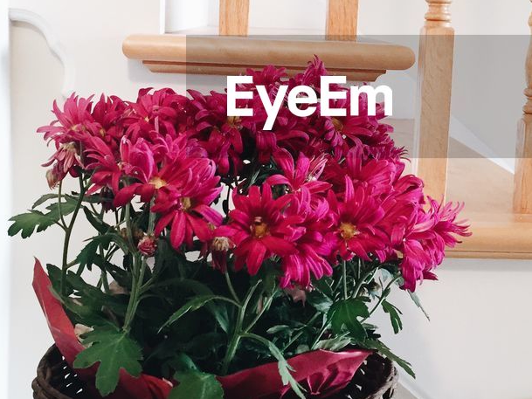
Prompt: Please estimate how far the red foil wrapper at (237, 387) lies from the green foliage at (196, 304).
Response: roughly 8.3 cm

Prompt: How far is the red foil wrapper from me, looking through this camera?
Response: Roughly 80.5 cm from the viewpoint.

